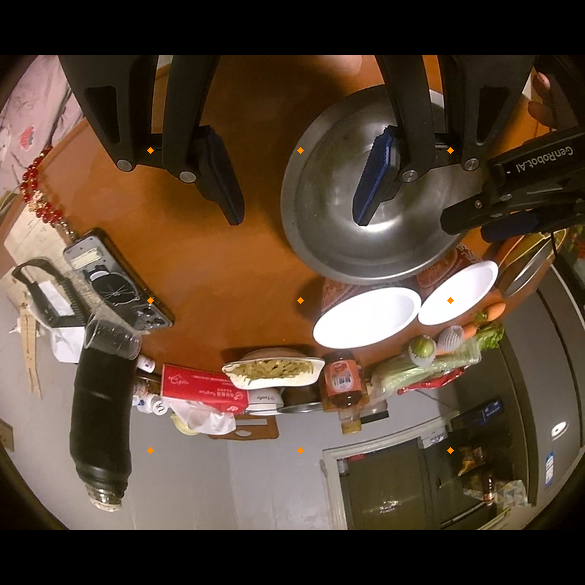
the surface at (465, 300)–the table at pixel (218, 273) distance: 287 mm
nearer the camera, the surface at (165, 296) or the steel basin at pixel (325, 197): The steel basin at pixel (325, 197)
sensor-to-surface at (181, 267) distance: 195 mm
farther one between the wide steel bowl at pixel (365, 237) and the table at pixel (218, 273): The table
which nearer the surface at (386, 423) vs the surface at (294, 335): The surface at (294, 335)
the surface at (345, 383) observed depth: 344 mm
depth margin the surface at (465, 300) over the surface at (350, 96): 151 mm
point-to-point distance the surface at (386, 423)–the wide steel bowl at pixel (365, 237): 1416 mm
